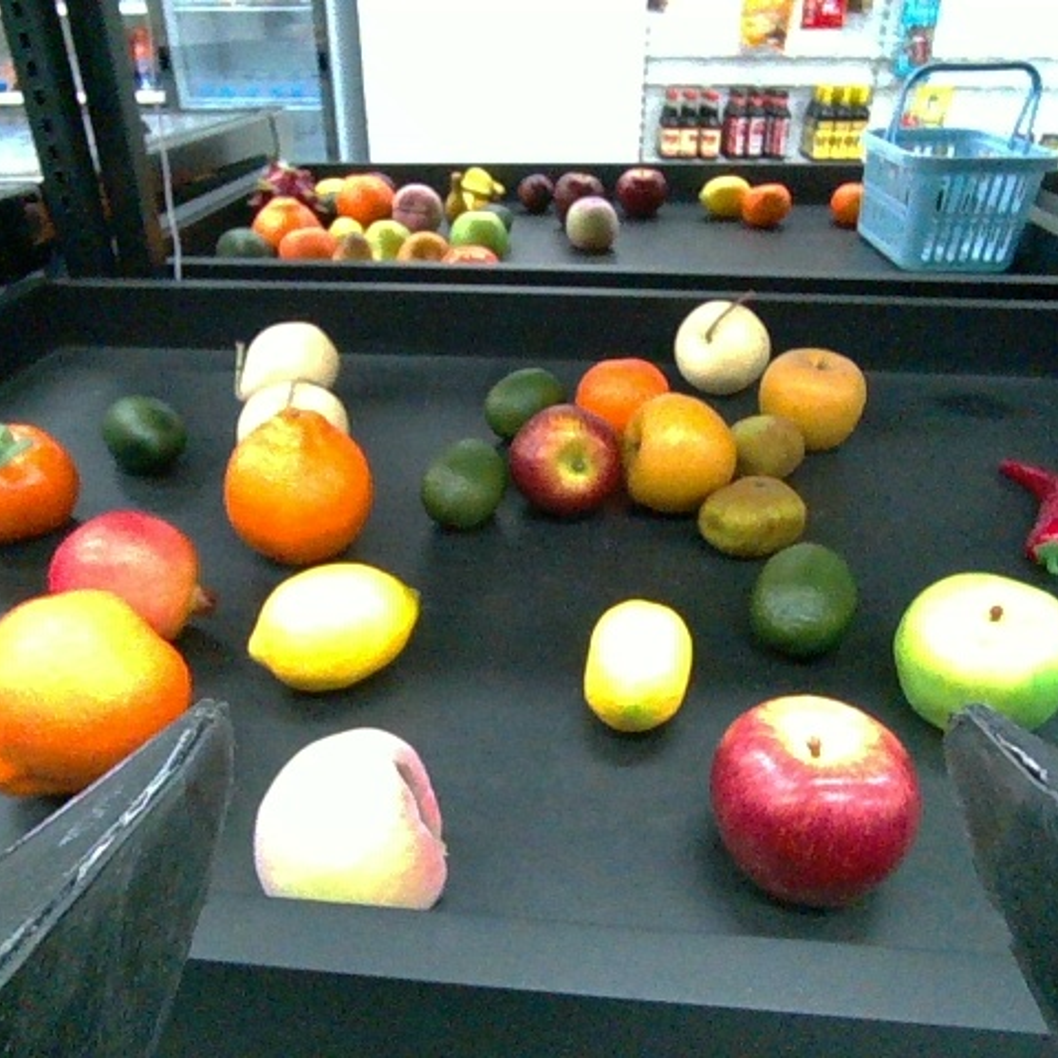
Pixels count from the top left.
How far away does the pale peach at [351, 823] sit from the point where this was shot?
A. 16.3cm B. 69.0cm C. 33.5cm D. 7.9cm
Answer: C.
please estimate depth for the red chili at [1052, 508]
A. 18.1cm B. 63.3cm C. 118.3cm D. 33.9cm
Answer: B.
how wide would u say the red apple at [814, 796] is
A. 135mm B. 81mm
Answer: B.
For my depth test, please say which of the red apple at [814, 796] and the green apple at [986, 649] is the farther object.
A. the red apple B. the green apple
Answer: B.
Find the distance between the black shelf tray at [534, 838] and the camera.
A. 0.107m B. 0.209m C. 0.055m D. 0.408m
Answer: D.
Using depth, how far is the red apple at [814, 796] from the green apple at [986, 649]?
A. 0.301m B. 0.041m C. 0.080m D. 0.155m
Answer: D.
